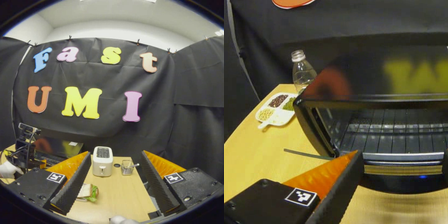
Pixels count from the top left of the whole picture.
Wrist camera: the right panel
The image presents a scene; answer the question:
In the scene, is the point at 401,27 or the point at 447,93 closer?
the point at 447,93

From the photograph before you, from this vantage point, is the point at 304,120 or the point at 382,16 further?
the point at 382,16

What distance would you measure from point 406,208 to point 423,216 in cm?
3.2

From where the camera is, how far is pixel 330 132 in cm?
28.7

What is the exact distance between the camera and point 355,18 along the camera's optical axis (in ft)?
1.56

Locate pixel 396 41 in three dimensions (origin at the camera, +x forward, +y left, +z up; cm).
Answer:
(47.1, -17.7, 24.9)

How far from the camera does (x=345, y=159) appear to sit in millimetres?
147

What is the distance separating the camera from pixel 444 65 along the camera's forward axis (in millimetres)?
204

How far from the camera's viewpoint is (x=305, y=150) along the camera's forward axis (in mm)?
402

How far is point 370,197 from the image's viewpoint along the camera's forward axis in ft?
0.89

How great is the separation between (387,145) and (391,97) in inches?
5.81

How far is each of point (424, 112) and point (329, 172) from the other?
0.27m

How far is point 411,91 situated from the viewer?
17.5 centimetres

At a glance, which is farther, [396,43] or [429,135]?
[396,43]

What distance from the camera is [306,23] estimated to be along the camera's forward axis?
54.3 centimetres

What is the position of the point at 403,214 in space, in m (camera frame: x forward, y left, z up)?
(0.224, -0.083, -0.196)

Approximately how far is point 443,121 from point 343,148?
0.649 feet

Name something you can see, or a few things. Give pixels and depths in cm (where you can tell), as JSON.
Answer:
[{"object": "wire rack", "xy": [400, 133]}, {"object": "electric oven", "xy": [404, 104], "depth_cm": 16.9}, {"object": "clear plastic bottle", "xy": [302, 71]}]
